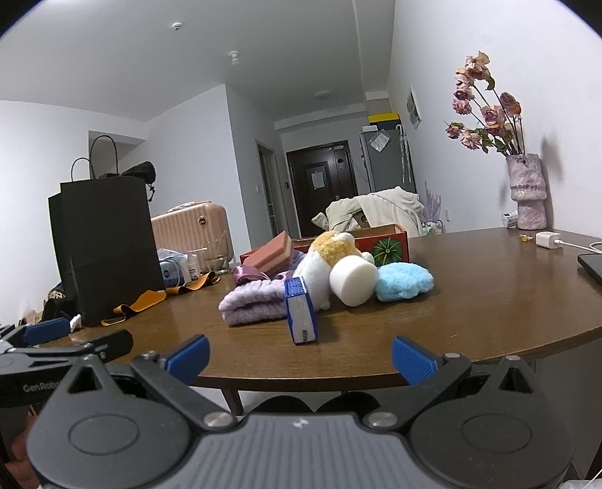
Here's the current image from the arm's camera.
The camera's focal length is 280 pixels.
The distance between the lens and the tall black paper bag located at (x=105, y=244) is 52 cm.
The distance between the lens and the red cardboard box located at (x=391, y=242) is 47 cm.
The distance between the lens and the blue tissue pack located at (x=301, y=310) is 27 cm.
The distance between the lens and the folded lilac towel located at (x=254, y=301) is 36 cm.
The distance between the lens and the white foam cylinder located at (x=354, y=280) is 33 cm.
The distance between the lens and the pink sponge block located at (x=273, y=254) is 46 cm.
